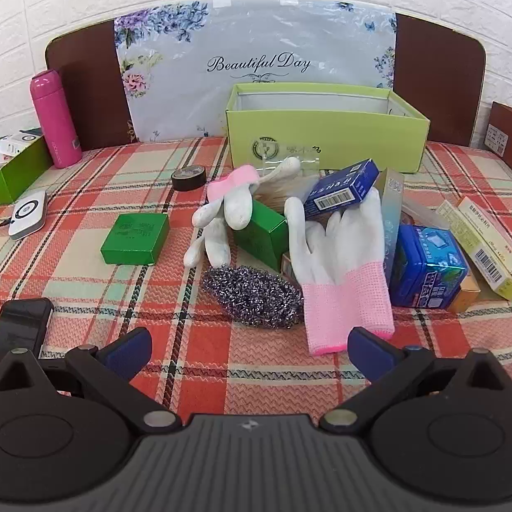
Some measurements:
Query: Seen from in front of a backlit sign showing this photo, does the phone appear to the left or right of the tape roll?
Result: Left.
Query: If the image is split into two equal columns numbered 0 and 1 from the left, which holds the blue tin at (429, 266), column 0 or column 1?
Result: Column 1.
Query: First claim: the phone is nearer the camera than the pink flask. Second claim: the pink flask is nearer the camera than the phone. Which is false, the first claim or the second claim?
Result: The second claim.
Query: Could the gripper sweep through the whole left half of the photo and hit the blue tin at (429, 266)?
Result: No.
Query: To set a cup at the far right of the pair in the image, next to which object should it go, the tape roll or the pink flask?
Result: The tape roll.
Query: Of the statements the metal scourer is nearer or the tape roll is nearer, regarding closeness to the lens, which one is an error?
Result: The tape roll is nearer.
